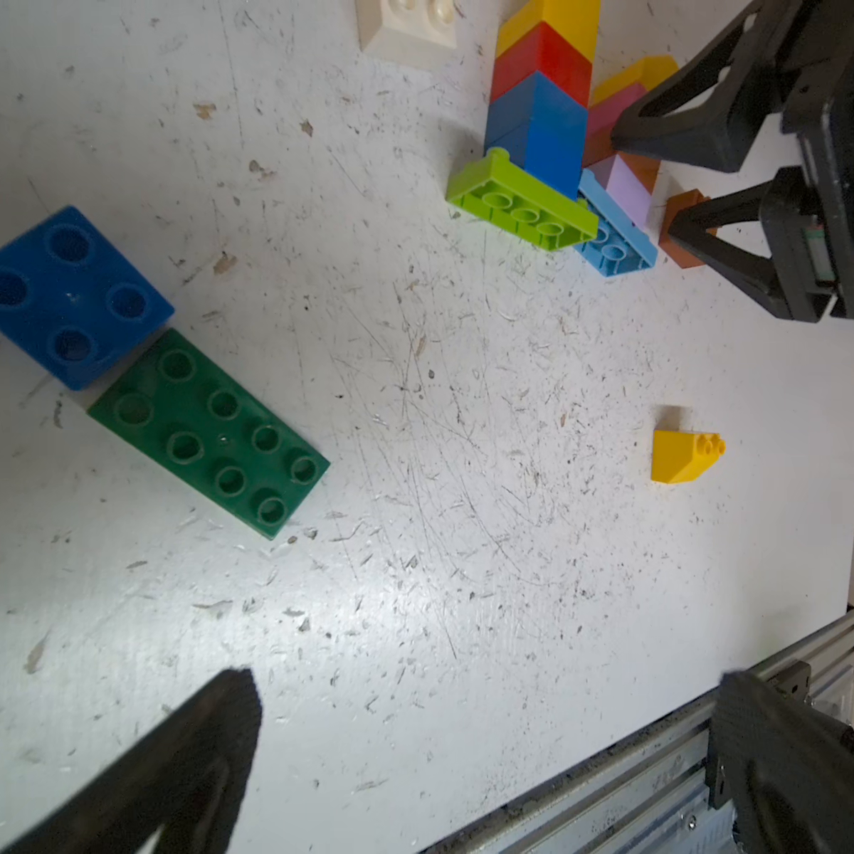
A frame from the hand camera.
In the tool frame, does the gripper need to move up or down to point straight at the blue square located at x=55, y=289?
The gripper should go up.
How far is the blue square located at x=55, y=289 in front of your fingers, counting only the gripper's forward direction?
About 57 mm.
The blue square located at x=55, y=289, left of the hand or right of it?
Going by the photo, left.
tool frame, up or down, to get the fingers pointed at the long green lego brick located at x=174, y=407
It's up in the gripper's frame.
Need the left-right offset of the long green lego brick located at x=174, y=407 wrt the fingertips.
94 mm left or so.
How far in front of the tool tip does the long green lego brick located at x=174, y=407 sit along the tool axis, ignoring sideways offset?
67 mm forward.
